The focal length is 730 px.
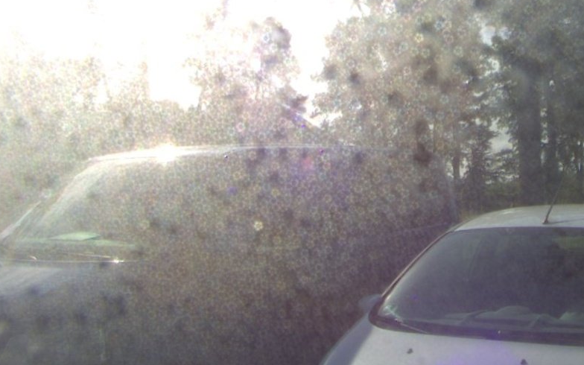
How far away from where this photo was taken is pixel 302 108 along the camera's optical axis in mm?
60960

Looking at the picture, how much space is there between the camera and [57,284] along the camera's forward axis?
376 centimetres

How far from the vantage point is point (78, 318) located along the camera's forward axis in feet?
11.5

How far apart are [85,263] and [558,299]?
2.76 meters

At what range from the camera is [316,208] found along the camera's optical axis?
16.5ft

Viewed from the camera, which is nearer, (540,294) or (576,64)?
(540,294)

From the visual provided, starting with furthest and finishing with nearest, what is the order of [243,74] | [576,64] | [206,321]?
[243,74] > [576,64] > [206,321]

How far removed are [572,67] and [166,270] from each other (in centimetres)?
4964

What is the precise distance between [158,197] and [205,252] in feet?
6.58

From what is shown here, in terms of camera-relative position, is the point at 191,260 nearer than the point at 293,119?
Yes

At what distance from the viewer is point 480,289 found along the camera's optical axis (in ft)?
15.7

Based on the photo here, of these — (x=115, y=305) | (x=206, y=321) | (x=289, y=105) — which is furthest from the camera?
(x=289, y=105)

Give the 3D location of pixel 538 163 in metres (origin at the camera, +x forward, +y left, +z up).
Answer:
(15.53, -5.39, 0.41)

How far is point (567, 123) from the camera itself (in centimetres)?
5639

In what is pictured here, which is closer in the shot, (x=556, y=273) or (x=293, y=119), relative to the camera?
(x=556, y=273)

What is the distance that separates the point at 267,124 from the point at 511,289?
183ft

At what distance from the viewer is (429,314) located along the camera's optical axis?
371 cm

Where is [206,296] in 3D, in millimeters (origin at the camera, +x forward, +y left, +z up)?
(4083, 461, -606)

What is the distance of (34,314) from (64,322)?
16cm

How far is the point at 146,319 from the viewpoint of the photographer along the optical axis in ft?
12.3

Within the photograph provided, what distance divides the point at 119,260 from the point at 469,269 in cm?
218

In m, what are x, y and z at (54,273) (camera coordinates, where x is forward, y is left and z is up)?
(3.89, 1.21, -0.46)

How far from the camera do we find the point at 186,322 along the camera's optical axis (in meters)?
3.91
